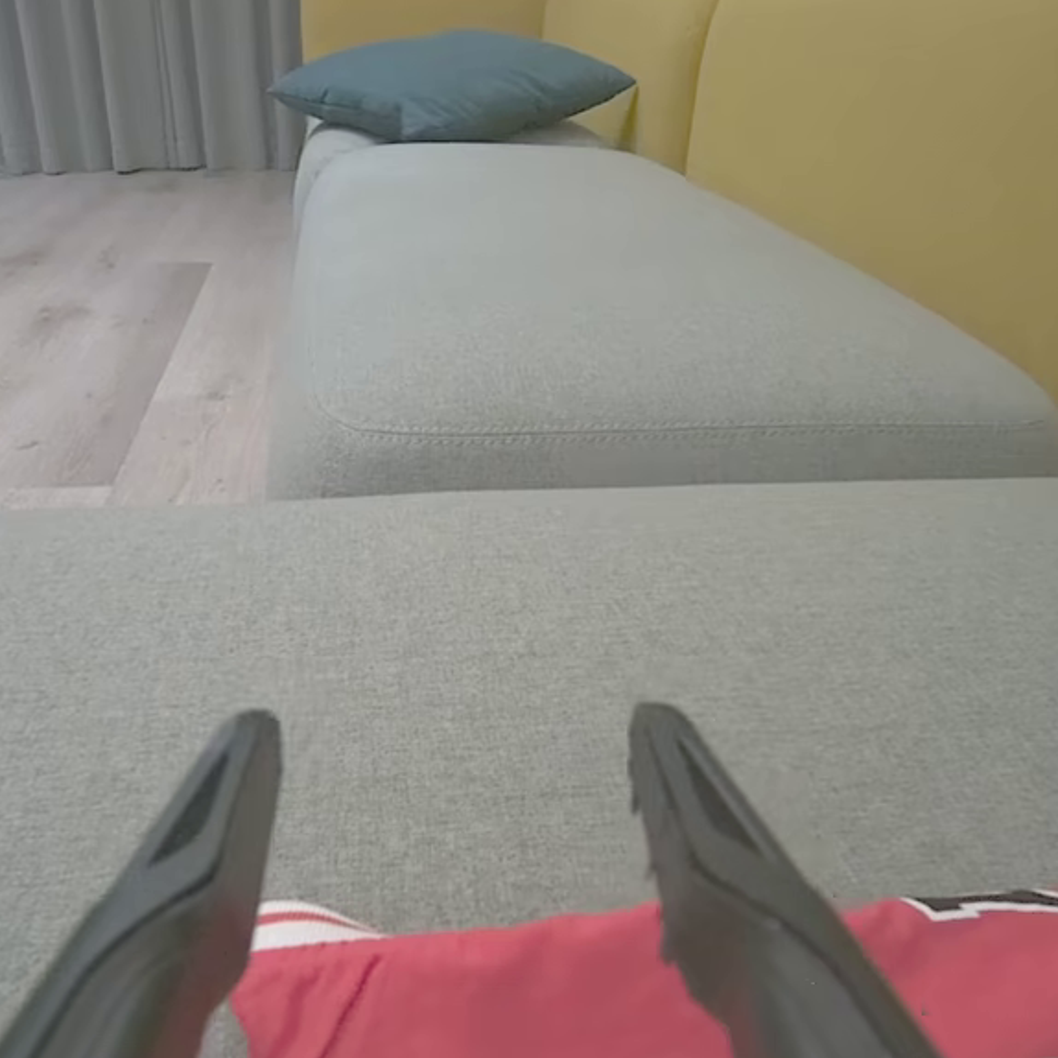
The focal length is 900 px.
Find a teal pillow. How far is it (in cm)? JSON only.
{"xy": [461, 85], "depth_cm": 144.8}
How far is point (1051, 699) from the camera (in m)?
0.27
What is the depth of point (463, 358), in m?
0.60
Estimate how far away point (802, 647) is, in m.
0.29
